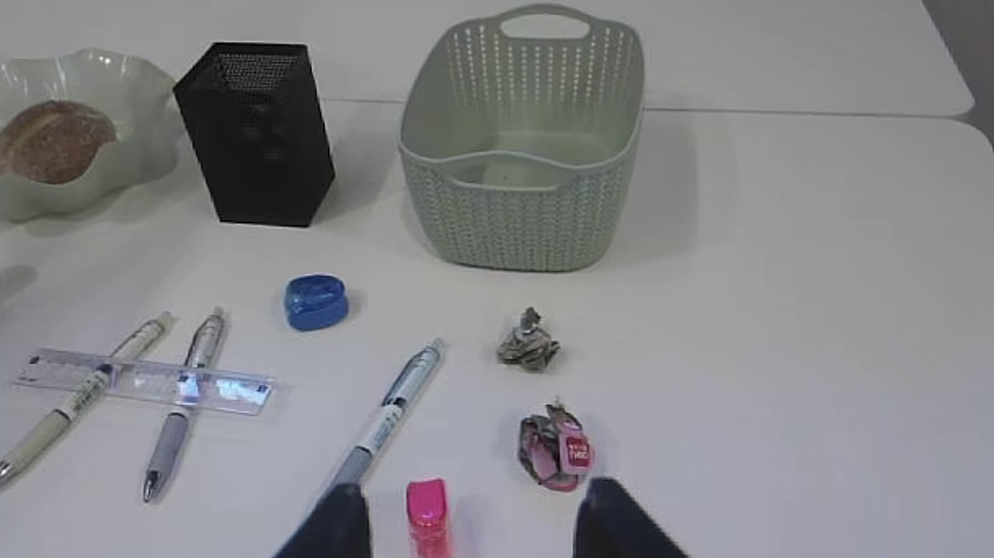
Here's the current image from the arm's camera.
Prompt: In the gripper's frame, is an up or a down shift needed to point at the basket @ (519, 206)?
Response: Down.

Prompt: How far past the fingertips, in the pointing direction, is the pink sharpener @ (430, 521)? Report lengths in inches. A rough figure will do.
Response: 8 in.

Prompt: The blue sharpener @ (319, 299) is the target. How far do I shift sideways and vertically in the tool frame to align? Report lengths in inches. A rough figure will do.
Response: Left by 3 in, down by 5 in.

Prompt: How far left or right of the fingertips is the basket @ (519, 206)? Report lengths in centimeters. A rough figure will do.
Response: Right by 4 cm.

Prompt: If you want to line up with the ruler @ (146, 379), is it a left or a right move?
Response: Left.

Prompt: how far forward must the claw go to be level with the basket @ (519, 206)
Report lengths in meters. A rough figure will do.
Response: 0.38 m.

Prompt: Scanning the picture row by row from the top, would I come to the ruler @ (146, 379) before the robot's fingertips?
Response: Yes.

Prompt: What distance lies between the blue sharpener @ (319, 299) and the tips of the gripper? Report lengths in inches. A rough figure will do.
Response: 16 in.

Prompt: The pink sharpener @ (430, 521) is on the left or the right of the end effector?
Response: Left.

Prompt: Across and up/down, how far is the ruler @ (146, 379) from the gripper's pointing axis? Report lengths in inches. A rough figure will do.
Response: Left by 7 in, down by 6 in.

